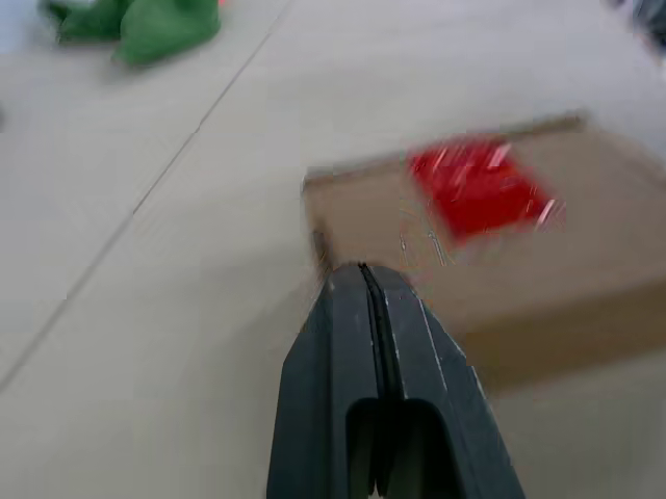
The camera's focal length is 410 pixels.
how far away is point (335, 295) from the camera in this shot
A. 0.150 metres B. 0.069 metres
B

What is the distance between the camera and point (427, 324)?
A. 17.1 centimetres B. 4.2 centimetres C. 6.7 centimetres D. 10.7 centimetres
C

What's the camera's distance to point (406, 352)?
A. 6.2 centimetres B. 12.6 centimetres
A

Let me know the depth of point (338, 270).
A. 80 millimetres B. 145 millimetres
A

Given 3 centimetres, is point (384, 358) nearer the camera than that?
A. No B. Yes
A

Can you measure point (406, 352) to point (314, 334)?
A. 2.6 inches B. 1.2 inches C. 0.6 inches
C

